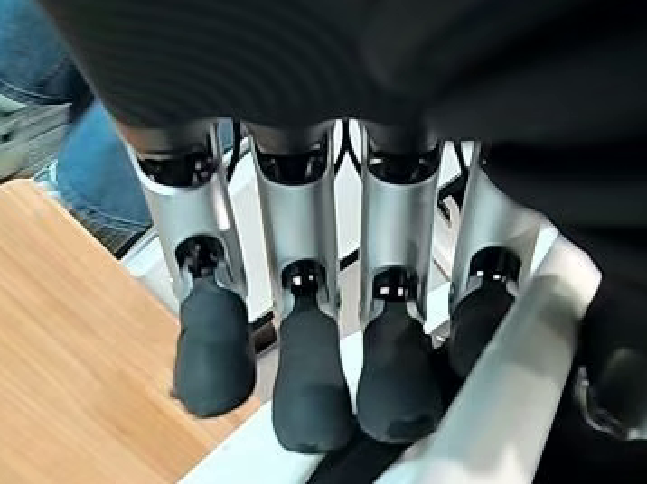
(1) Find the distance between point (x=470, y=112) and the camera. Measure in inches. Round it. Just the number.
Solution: 3
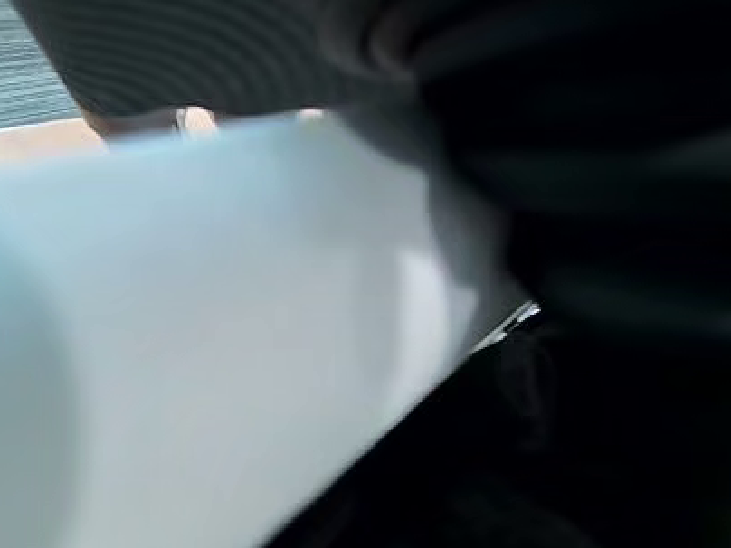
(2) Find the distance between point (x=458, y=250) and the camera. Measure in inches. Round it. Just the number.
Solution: 3
